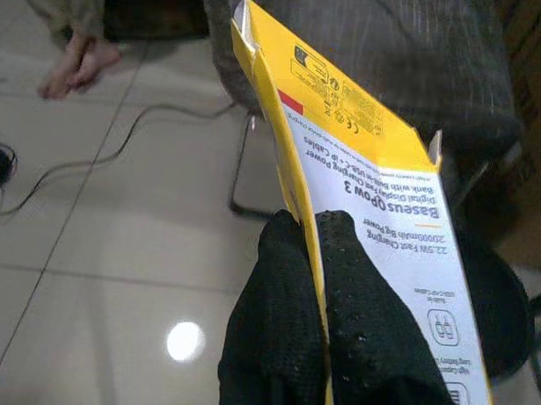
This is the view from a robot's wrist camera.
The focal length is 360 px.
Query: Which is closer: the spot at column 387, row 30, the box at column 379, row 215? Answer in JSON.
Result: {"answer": "box at column 379, row 215"}
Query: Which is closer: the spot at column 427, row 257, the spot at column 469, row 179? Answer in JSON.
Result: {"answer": "spot at column 427, row 257"}
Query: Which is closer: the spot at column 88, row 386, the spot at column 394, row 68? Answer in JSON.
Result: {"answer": "spot at column 394, row 68"}
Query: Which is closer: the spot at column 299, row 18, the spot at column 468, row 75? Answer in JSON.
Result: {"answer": "spot at column 468, row 75"}
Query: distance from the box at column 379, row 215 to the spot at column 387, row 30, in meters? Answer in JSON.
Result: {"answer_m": 0.590}
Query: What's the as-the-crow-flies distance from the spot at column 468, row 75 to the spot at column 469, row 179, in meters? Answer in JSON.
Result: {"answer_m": 0.180}
